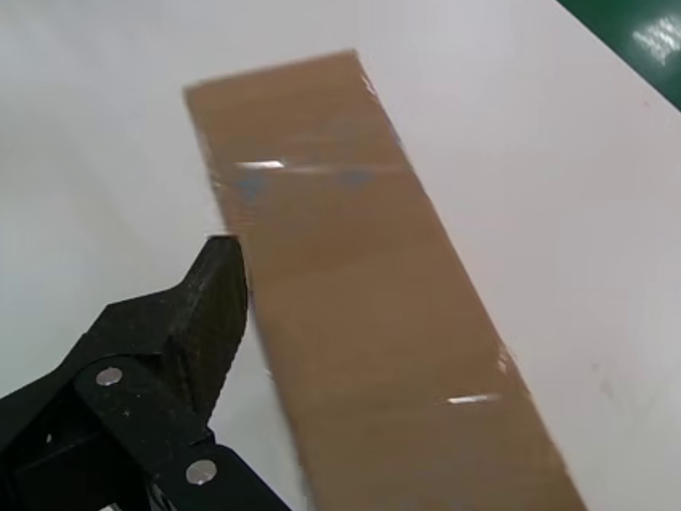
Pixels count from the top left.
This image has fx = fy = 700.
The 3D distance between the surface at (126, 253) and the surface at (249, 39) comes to 20.9 cm.
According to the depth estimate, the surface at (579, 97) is 51.8 cm from the camera.
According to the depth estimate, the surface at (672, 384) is 41.1 cm from the camera.
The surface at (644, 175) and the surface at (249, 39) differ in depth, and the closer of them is the surface at (644, 175).
